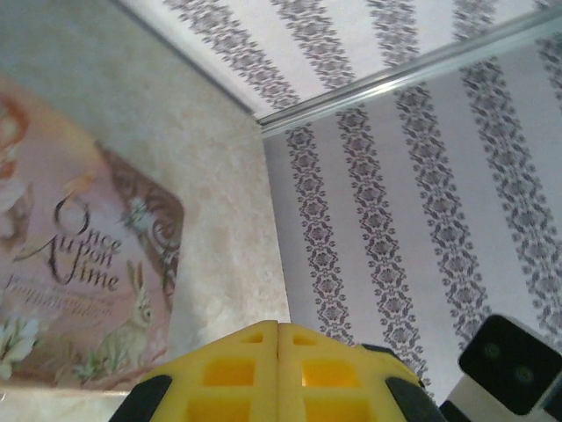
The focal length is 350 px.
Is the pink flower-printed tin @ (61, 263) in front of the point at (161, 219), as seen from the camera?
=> yes
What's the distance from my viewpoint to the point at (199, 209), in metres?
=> 0.526 m
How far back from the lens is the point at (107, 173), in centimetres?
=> 27.6 cm
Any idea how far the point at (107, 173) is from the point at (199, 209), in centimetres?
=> 25.2 cm
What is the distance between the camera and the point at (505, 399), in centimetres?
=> 18.2 cm
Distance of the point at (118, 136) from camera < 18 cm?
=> no
